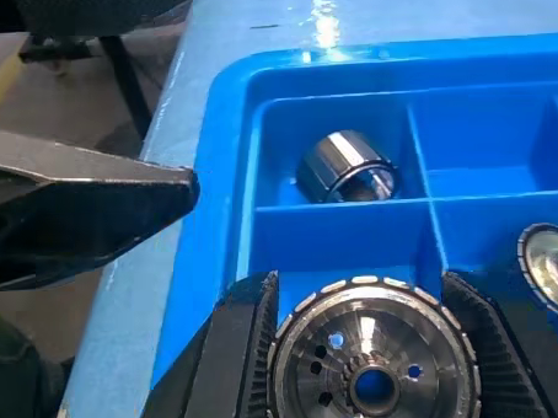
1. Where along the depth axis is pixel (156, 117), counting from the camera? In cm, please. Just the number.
27.5
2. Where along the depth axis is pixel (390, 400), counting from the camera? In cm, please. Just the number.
7.8
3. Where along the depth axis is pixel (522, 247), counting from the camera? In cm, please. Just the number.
14.3
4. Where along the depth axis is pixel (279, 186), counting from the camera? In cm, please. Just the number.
19.6
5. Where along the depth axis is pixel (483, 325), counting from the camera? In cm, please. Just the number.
7.7
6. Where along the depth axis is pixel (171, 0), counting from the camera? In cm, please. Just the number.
11.5
